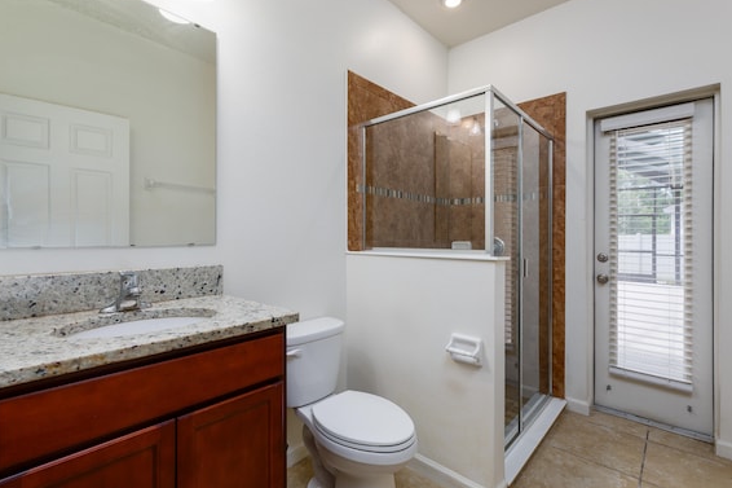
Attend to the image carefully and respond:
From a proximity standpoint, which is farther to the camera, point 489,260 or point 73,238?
point 489,260

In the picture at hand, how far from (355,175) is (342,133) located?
0.25m

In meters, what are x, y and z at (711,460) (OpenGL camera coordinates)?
(1.80, -1.12, -1.88)

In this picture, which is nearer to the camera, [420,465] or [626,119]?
[420,465]

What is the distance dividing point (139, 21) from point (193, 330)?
121 cm

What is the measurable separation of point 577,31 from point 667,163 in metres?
1.02

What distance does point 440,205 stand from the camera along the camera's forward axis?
2.22 meters

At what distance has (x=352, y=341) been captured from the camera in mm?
2153

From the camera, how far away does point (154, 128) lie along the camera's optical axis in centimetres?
144

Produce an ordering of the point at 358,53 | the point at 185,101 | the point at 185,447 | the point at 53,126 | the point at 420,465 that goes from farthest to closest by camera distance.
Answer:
the point at 358,53
the point at 420,465
the point at 185,101
the point at 53,126
the point at 185,447

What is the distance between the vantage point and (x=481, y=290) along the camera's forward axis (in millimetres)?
1592

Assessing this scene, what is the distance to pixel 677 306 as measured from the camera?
2163 millimetres

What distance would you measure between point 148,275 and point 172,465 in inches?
27.5

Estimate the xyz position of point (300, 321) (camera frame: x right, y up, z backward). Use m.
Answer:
(-0.33, -0.39, -1.84)

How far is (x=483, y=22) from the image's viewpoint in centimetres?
264

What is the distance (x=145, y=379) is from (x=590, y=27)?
2.99 m

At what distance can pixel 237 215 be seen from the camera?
5.43ft

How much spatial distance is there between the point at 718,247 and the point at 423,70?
2.12 meters

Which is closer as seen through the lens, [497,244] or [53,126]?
[53,126]

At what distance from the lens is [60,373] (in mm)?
752

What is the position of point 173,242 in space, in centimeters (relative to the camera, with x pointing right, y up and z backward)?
(-77, 0, -147)

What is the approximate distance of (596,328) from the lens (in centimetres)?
244

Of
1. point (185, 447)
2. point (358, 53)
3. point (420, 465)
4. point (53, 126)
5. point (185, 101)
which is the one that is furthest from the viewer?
point (358, 53)
